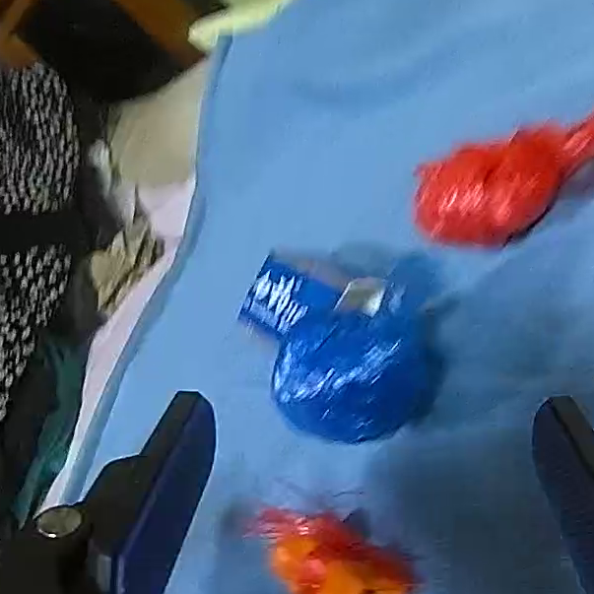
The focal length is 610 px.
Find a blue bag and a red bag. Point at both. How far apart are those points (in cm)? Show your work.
Blue bag: at (356, 374), depth ≈ 24.5 cm
Red bag: at (497, 182), depth ≈ 28.6 cm
Difference across the image ≈ 10.7 cm
Depth difference = 28.6 - 24.5 = 4.1 cm
Straight-line distance = √(difference across the image² + depth difference²) = √(10.7² + 4.1²) = 11.5 cm
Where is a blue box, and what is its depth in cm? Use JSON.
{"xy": [287, 300], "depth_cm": 36.2}
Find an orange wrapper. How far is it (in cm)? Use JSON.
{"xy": [341, 576], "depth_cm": 21.9}
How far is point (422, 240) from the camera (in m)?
0.365
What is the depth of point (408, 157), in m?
0.440
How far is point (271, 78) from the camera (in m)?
0.629
